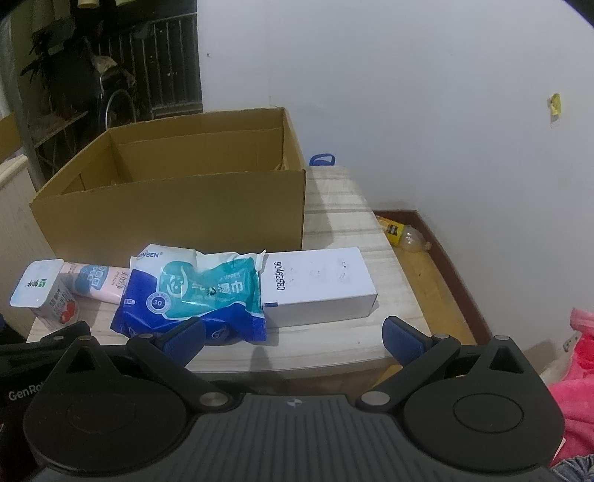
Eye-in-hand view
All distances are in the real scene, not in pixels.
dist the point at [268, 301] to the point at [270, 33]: 80.5 cm
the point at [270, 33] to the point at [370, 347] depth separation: 40.3 cm
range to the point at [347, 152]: 89.0 cm
